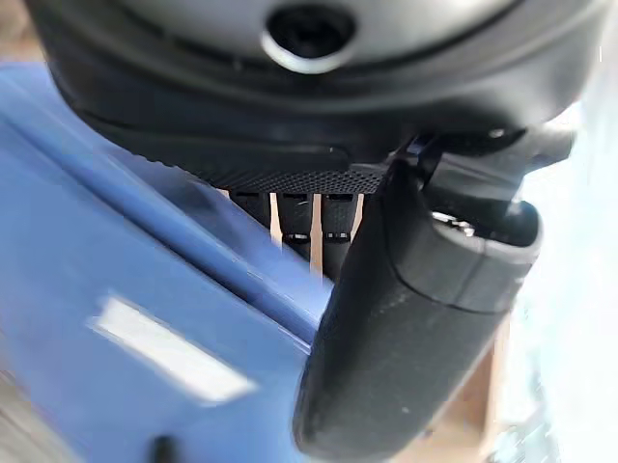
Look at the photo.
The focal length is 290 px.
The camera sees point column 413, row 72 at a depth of 4.2 centimeters.
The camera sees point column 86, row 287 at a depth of 15.0 centimeters.
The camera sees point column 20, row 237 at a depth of 14.8 centimeters.
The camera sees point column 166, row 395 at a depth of 18.8 centimeters.
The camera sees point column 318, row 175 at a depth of 9.4 centimeters.
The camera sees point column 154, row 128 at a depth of 5.3 centimeters.
